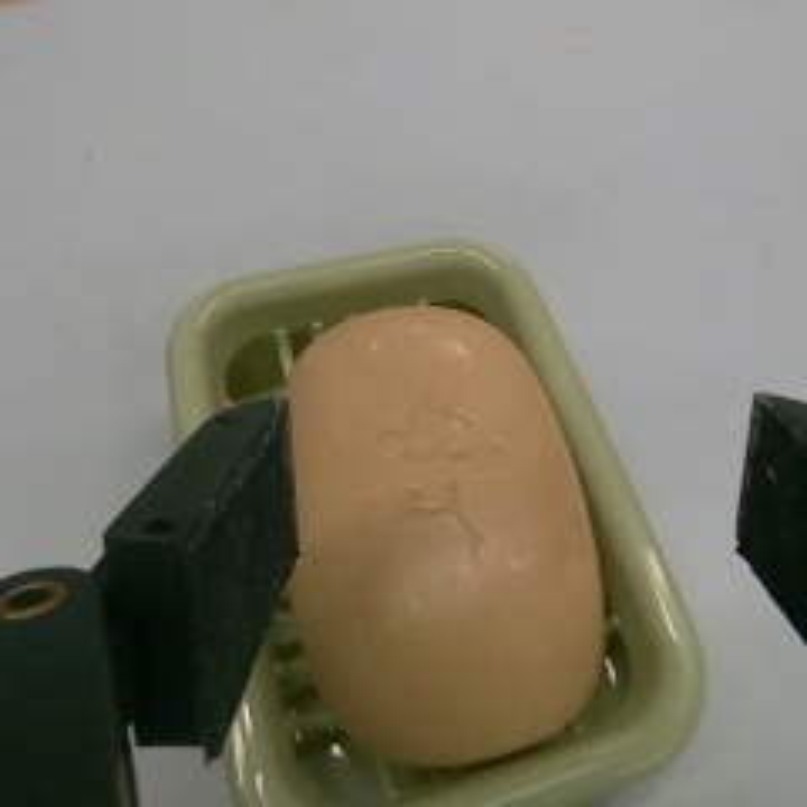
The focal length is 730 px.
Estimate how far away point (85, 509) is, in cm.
16.8
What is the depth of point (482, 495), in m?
0.127
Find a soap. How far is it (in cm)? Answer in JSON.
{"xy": [445, 556], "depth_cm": 12.1}
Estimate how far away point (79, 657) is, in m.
0.057
